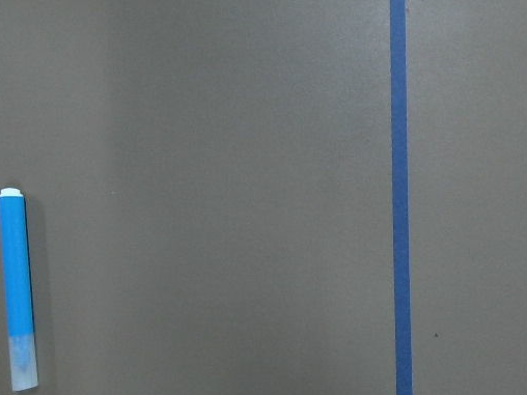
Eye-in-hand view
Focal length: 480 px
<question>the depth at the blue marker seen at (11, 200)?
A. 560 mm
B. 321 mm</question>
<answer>B</answer>
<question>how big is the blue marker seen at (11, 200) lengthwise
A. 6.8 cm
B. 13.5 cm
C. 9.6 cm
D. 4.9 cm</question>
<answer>B</answer>
